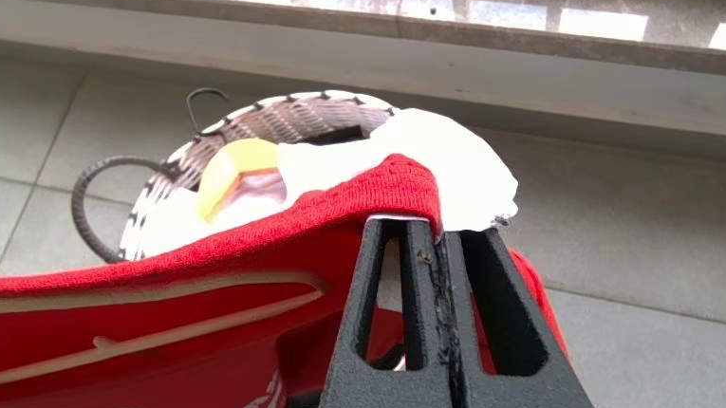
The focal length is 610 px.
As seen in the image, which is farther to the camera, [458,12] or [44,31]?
[44,31]

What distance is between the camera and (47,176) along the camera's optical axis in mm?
1163

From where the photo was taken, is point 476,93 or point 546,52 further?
point 476,93

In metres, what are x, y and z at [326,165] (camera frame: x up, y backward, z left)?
(0.040, -0.646, 0.037)

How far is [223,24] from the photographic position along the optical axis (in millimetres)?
912

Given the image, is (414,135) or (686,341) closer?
(414,135)

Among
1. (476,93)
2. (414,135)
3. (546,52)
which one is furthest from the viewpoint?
(476,93)

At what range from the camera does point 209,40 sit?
38.18 inches

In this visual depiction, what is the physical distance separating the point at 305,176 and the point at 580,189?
0.48 m

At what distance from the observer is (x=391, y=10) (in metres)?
0.78

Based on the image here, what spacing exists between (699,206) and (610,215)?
4.90 inches

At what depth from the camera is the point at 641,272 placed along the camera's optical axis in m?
0.87

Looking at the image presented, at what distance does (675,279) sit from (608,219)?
0.403ft

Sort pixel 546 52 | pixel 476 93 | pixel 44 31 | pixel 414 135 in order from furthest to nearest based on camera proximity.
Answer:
pixel 44 31 > pixel 476 93 > pixel 546 52 > pixel 414 135

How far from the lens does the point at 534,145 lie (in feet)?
3.20

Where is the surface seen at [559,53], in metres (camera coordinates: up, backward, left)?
(0.184, -0.751, -0.241)

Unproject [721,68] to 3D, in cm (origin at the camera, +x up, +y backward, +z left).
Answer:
(15.4, -69.3, -41.0)

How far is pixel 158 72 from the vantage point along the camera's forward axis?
1.15 meters

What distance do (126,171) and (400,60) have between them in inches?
22.28

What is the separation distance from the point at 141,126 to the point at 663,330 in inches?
37.02

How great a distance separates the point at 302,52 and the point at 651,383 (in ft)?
2.22

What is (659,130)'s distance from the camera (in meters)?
0.87

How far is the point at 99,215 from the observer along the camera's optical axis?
3.632ft
